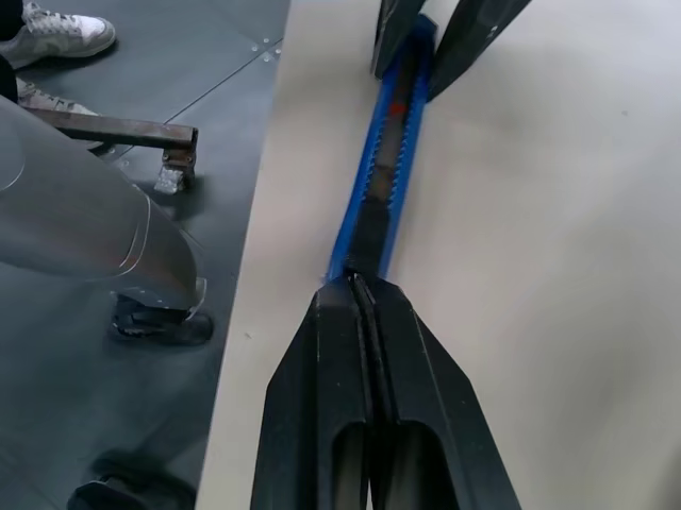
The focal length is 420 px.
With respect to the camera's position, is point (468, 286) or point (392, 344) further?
point (468, 286)

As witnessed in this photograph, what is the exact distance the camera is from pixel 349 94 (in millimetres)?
137

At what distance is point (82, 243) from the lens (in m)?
0.301

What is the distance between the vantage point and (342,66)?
5.49 inches

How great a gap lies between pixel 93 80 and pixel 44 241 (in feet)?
2.474

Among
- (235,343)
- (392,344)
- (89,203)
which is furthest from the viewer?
(89,203)

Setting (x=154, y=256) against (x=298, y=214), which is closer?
(x=298, y=214)

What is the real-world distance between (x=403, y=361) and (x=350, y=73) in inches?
4.20

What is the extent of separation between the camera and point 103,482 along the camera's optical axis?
66.3cm

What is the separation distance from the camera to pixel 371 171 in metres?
0.117

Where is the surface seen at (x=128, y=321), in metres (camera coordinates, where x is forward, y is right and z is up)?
(0.722, -0.352, -0.118)

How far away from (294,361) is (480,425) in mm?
29

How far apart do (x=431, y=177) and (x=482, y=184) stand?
0.056 feet

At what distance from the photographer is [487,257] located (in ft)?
0.418

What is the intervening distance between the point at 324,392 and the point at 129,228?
12.56 inches

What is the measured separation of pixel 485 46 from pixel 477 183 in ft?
0.132

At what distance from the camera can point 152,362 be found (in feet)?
2.514

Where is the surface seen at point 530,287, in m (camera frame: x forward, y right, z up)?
(0.126, 0.060, -0.010)

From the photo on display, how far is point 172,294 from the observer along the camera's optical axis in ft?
1.512

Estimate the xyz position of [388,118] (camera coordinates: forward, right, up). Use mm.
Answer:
(123, 17, 40)

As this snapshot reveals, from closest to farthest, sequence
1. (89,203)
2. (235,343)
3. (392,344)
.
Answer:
1. (392,344)
2. (235,343)
3. (89,203)

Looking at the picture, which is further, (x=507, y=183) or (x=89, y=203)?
(x=89, y=203)

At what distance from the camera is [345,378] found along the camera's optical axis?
0.062m
